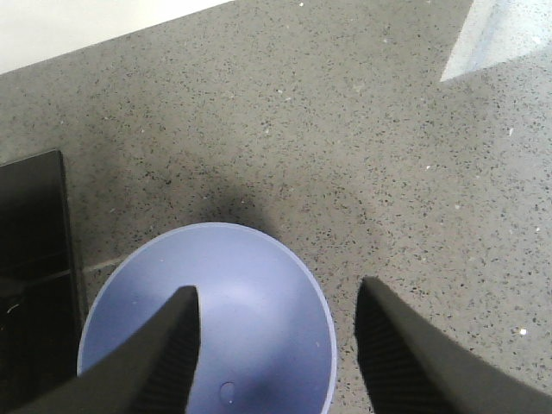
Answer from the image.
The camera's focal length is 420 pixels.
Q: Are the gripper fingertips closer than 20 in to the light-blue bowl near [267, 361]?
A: Yes.
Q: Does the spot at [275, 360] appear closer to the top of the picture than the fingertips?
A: No.
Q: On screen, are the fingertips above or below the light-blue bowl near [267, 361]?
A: Above.
